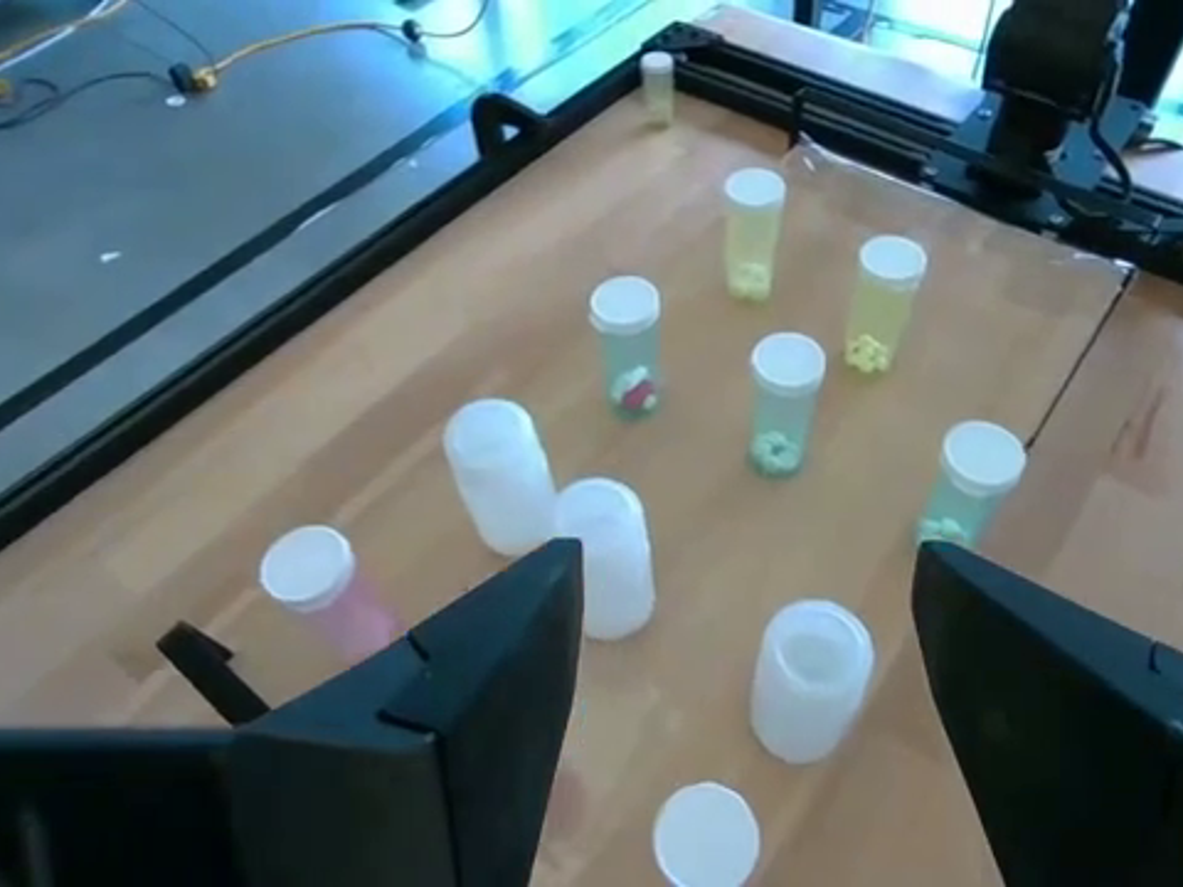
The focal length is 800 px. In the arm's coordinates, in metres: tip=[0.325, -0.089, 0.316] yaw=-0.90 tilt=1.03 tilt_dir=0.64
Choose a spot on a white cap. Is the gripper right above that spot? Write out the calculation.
White cap: pixel (706, 826)
Spot straight below the gripper: (691, 817)
Error right in the picture ≈ 0.003 m
Error up in the picture ≈ -0.002 m
Picture right, in the arm's axes = (cos(yaw), sin(yaw)) = (cos(-0.90), sin(-0.90)) = (0.622, -0.783)
Picture up, in the arm's axes = (-sin(yaw), cos(yaw)) = (0.783, 0.622)
Move = error right · picture right + error up · picture up = 0.003 · (0.622, -0.783) + (-0.002) · (0.783, 0.622) = (0.000, -0.004) m
Target = tip + move = (0.325, -0.089) + (0.000, -0.004) = (0.325, -0.093) m
Distance to move = √(0.000² + (-0.004)²) = 0.004 m
Lined up (within 0.02 m)? 0.004 < 0.02, so yes
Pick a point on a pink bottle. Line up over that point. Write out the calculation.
Pink bottle: pixel (311, 580)
Spot straight below the gripper: (691, 817)
Error right in the picture ≈ -0.115 m
Error up in the picture ≈ 0.068 m
Picture right, in the arm's axes = (cos(yaw), sin(yaw)) = (cos(-0.90), sin(-0.90)) = (0.622, -0.783)
Picture up, in the arm's axes = (-sin(yaw), cos(yaw)) = (0.783, 0.622)
Move = error right · picture right + error up · picture up = -0.115 · (0.622, -0.783) + 0.068 · (0.783, 0.622) = (-0.018, 0.132) m
Target = tip + move = (0.325, -0.089) + (-0.018, 0.132) = (0.307, 0.043) m
Distance to move = √((-0.018)² + 0.132²) = 0.133 m
Already lined up (within 0.02 m)? 0.133 ≥ 0.02, so no
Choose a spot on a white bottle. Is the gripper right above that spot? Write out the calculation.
White bottle: pixel (499, 459)
Spot straight below the gripper: (691, 817)
Error right in the picture ≈ -0.064 m
Error up in the picture ≈ 0.113 m
Picture right, in the arm's axes = (cos(yaw), sin(yaw)) = (cos(-0.90), sin(-0.90)) = (0.622, -0.783)
Picture up, in the arm's axes = (-sin(yaw), cos(yaw)) = (0.783, 0.622)
Move = error right · picture right + error up · picture up = -0.064 · (0.622, -0.783) + 0.113 · (0.783, 0.622) = (0.049, 0.120) m
Target = tip + move = (0.325, -0.089) + (0.049, 0.120) = (0.374, 0.031) m
Distance to move = √(0.049² + 0.120²) = 0.130 m
Lined up (within 0.02 m)? 0.130 ≥ 0.02, so no
